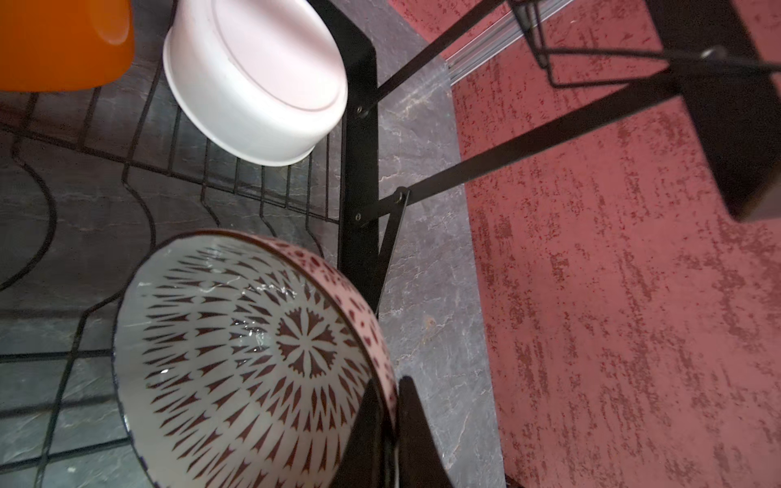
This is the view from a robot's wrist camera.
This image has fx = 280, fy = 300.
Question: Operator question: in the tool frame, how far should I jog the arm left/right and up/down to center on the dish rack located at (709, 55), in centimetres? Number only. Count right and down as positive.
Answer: (+11.0, -9.7)

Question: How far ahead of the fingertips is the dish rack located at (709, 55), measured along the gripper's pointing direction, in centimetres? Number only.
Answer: 4.5

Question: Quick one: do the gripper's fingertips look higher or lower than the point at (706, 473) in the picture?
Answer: higher

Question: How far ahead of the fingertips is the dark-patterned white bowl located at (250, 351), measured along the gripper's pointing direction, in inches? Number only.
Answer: 1.4

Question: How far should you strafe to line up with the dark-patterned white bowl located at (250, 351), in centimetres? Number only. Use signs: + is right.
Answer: -6.5

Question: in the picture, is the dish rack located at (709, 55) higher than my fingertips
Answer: yes

